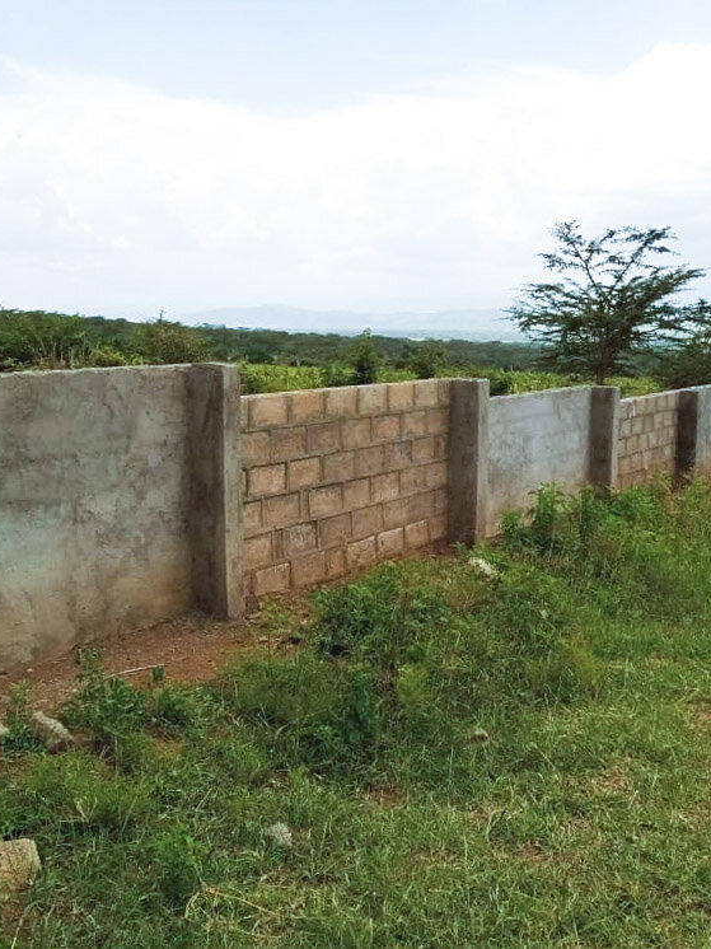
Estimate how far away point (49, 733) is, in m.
3.510
